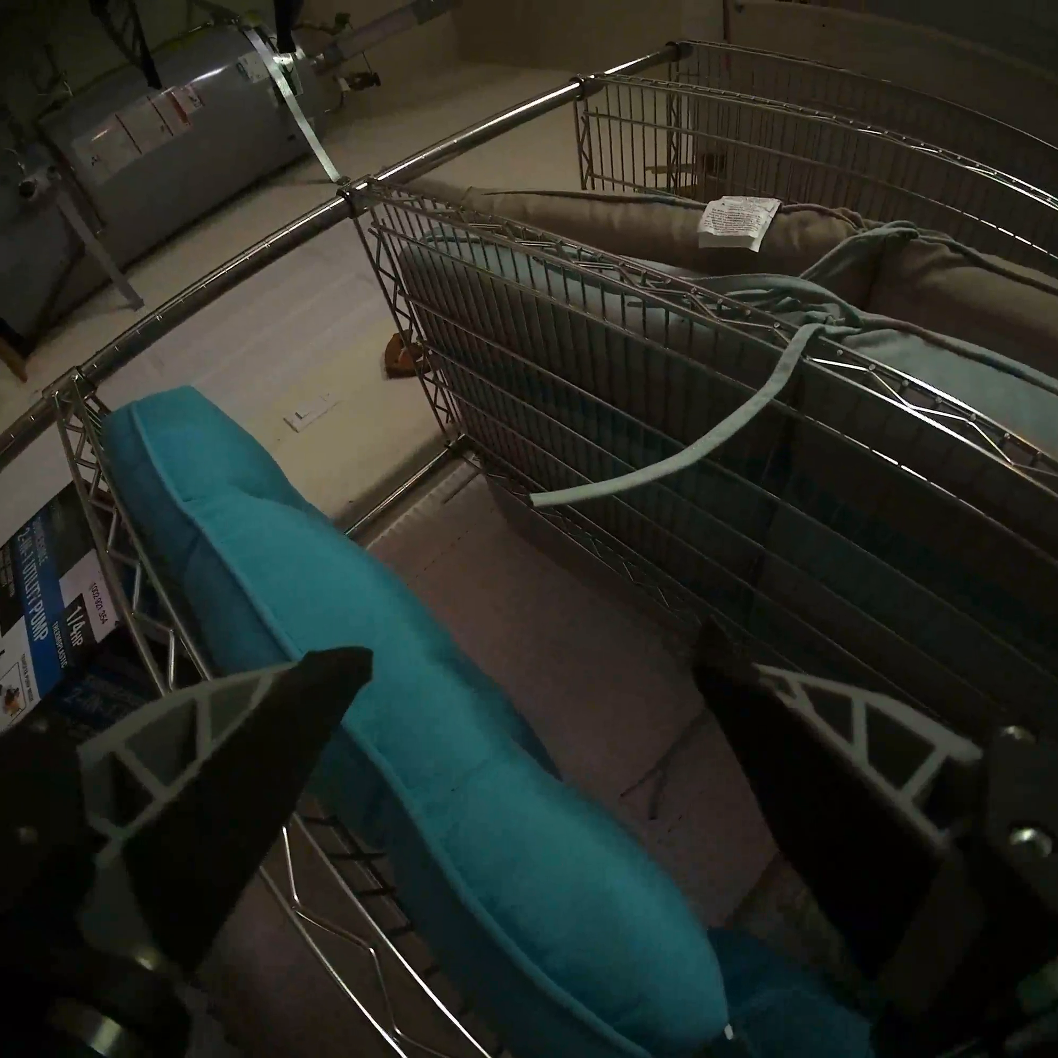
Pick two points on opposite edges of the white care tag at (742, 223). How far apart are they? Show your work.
True size ~ 5.4 cm
Opposite edges: (700, 220), (769, 225)
Apparent size = sqrt((769 - 700)**2 + (225 - 220)**2) = 69 px
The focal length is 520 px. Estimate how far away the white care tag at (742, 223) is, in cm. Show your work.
Depth = focal length * true size / apparent size = 520 * 5.4 / 69 = 40.7 cm
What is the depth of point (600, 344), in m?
0.44
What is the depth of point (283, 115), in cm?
170.2
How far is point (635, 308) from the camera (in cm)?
38.2
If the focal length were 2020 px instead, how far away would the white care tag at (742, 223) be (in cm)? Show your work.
Depth = focal length * true size / apparent size = 2020 * 5.4 / 69 = 158.1 cm
